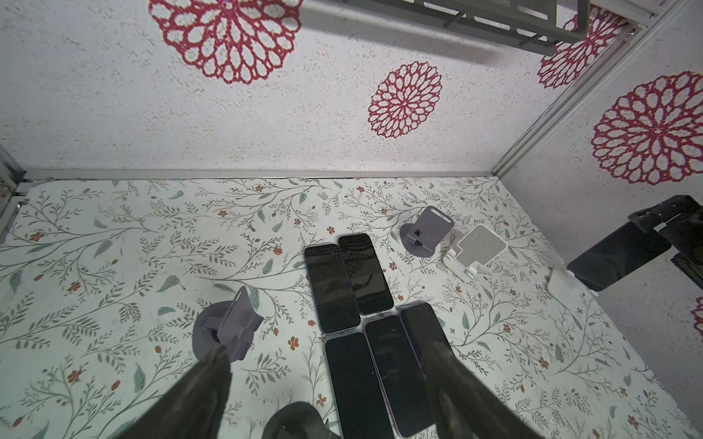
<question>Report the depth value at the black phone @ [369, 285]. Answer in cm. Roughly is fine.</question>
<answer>45 centimetres</answer>
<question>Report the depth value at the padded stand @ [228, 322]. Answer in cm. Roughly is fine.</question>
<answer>28 centimetres</answer>
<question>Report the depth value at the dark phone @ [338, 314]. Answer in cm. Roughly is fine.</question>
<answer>41 centimetres</answer>
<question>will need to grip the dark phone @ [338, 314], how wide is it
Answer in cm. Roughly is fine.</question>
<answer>7 centimetres</answer>
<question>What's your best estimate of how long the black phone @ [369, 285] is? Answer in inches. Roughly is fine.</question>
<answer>6 inches</answer>
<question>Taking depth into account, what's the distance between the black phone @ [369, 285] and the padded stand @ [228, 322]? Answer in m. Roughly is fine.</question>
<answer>0.25 metres</answer>
